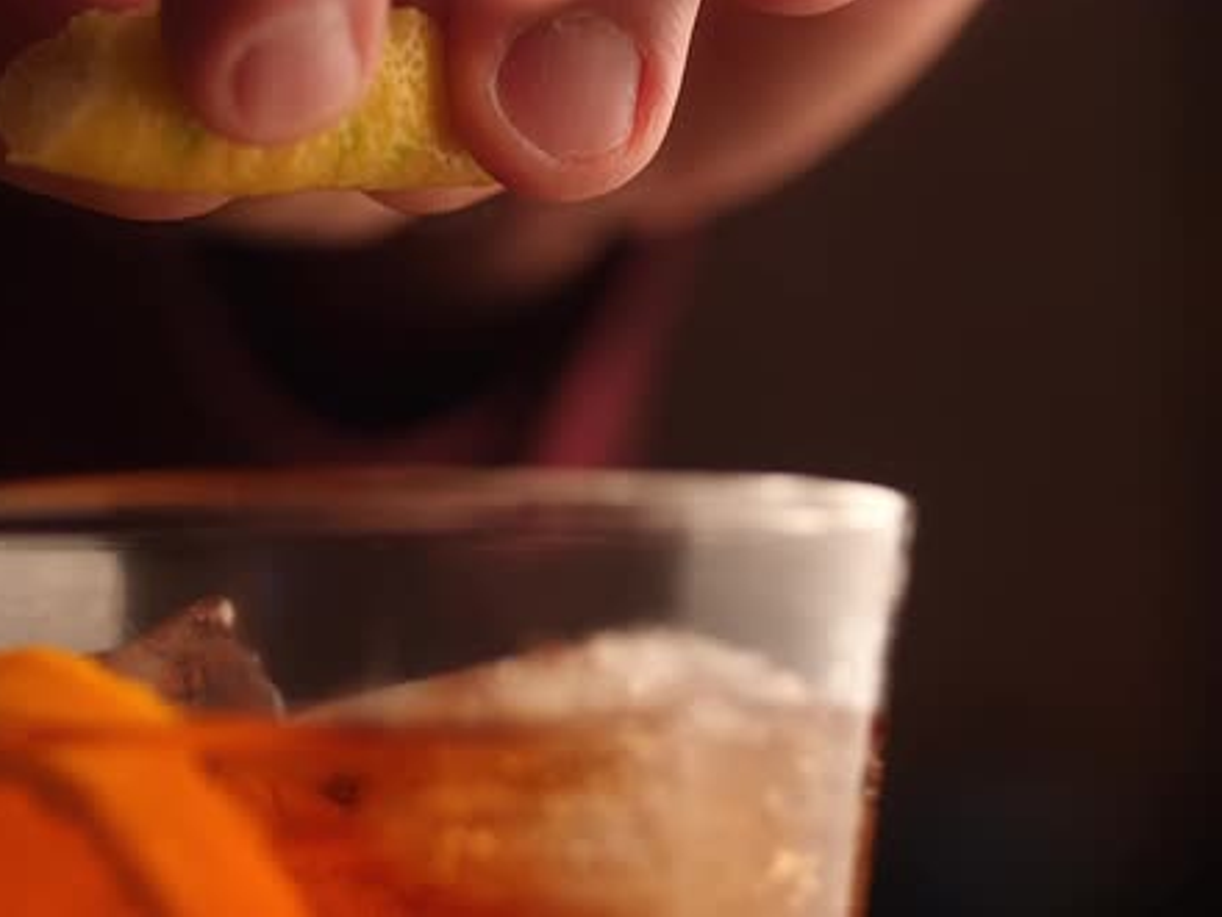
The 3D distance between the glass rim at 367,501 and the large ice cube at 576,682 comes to 0.021 meters.
